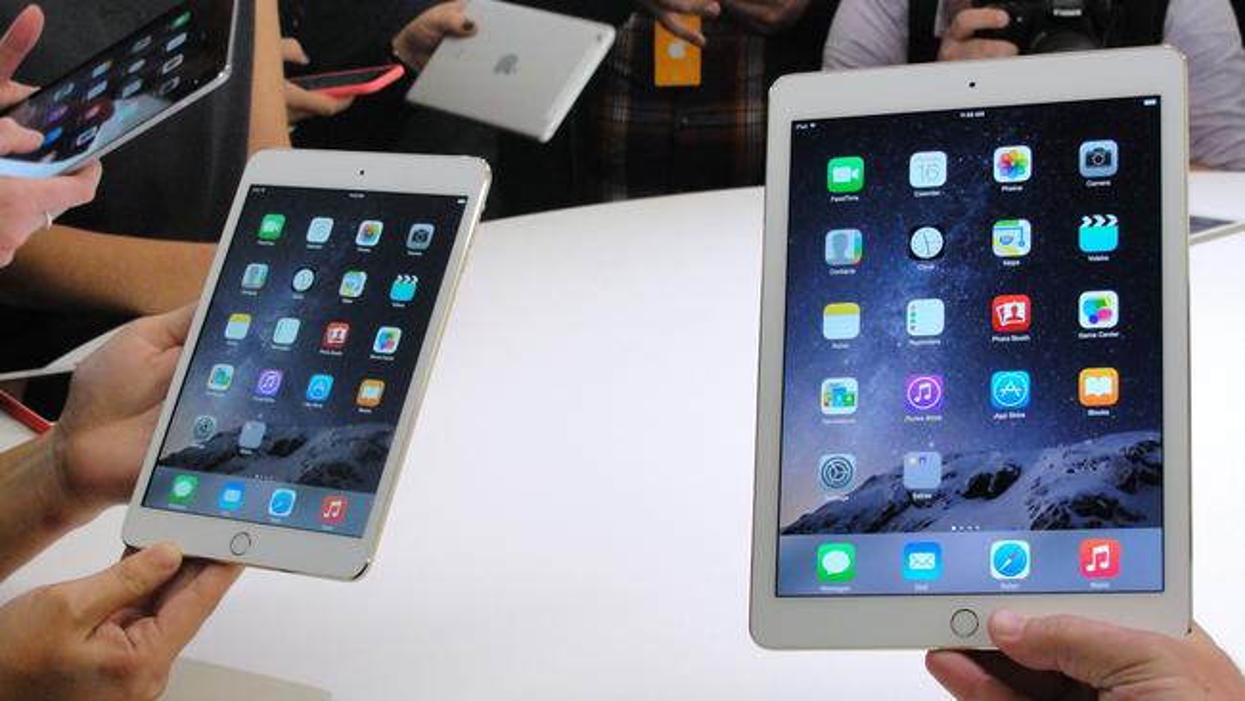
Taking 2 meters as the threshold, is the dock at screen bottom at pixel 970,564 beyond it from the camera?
no
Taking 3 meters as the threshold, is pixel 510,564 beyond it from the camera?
no
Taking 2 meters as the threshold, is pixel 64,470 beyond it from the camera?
no
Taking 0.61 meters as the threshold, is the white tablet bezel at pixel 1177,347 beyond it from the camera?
yes
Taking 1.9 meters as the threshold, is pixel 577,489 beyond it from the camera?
no
